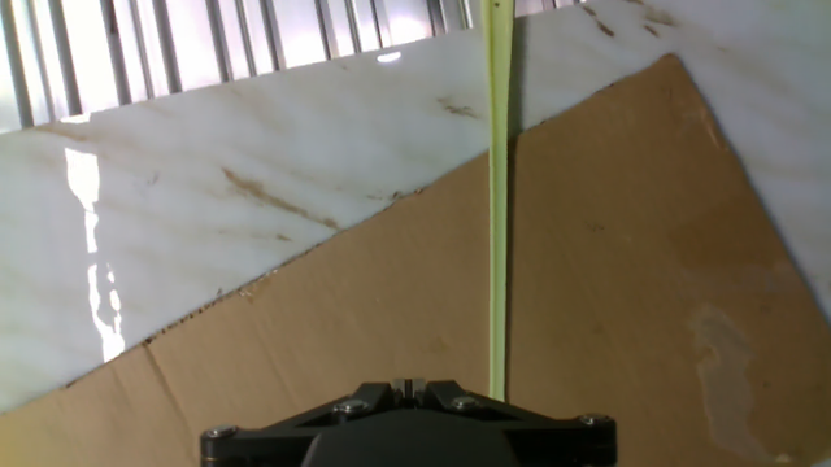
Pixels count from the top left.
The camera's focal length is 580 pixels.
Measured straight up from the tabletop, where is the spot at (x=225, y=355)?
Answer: 0.0 centimeters.
